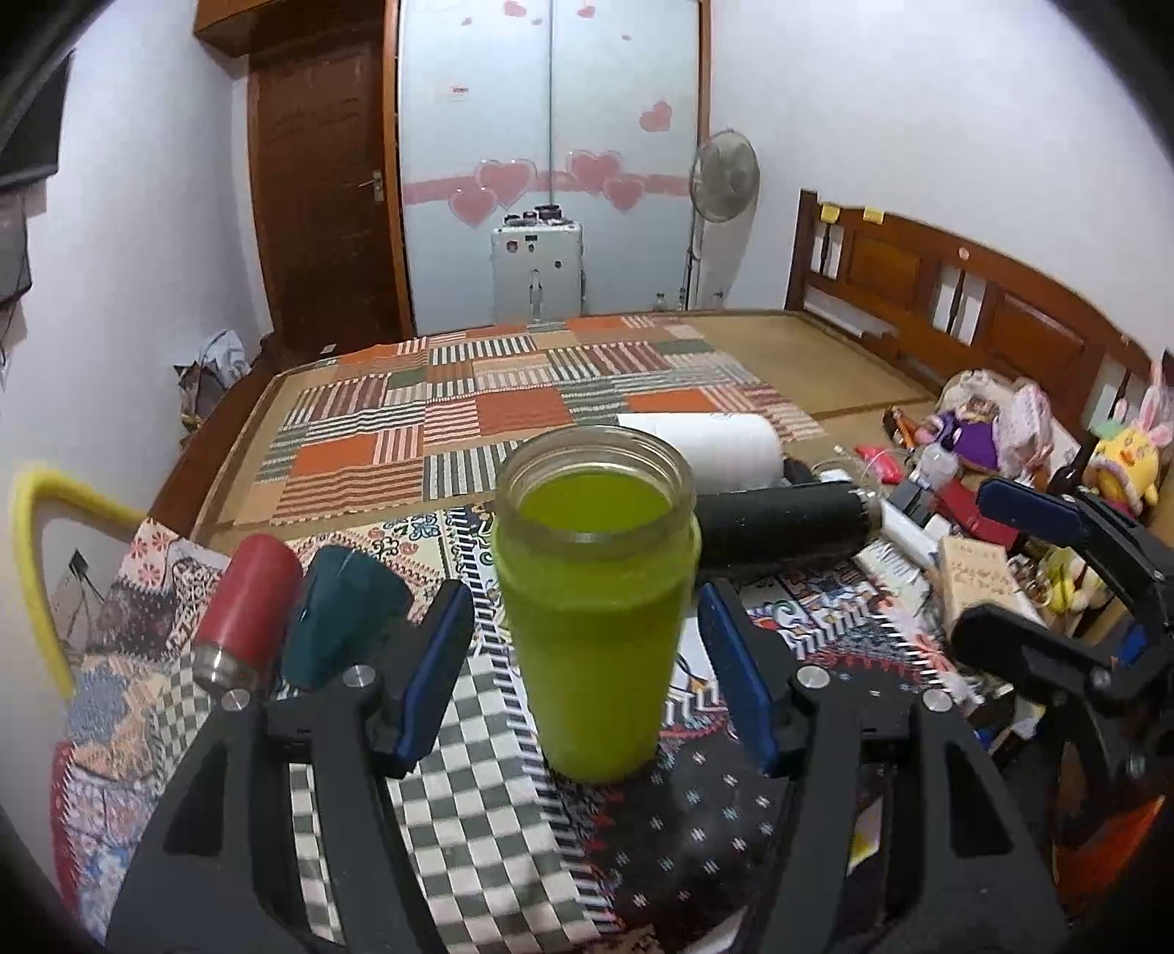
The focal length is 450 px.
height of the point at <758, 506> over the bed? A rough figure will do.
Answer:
6 cm.
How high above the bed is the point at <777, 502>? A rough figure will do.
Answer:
6 cm.
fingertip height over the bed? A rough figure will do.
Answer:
14 cm.
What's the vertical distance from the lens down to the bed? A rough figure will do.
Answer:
25 cm.
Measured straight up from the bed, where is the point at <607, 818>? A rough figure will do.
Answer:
0 cm.
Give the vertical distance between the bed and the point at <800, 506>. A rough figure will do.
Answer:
6 cm.
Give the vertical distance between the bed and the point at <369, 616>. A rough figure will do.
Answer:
5 cm.
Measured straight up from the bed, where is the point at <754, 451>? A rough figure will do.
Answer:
7 cm.
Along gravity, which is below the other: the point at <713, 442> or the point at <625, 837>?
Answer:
The point at <625, 837>.
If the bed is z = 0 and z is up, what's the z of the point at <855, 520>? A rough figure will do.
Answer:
5 cm.
